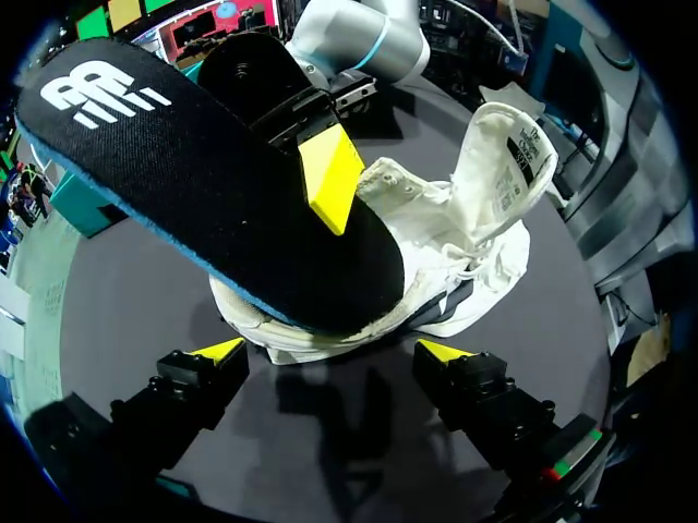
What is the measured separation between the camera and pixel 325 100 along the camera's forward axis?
11.6 centimetres

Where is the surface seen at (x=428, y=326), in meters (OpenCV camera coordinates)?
(0.074, 0.056, 0.184)

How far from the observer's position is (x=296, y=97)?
122 mm

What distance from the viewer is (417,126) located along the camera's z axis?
35.5 centimetres

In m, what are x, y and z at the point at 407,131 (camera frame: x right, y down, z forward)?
(0.114, -0.225, 0.345)

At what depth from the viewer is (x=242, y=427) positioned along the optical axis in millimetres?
153

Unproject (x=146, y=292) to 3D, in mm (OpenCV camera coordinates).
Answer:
(-244, 40, 211)

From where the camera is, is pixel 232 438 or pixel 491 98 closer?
pixel 232 438

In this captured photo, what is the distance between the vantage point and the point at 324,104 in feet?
0.38

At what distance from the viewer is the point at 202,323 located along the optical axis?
0.651 ft

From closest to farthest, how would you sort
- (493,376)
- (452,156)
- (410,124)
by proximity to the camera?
1. (493,376)
2. (452,156)
3. (410,124)

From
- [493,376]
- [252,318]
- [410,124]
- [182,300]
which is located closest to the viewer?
[493,376]

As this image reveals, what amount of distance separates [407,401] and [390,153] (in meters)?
0.32

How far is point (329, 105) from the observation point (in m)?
0.12

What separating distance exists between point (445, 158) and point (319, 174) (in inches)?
12.40

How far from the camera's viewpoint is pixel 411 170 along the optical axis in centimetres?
29.3

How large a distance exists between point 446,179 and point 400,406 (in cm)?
28.7

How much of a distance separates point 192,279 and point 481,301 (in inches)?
11.43

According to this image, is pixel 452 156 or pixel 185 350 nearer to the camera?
pixel 185 350

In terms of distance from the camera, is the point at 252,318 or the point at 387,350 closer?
the point at 252,318

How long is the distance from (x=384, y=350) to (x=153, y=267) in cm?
29.4

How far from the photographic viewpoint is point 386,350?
190mm

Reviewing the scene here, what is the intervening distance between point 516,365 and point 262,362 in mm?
255
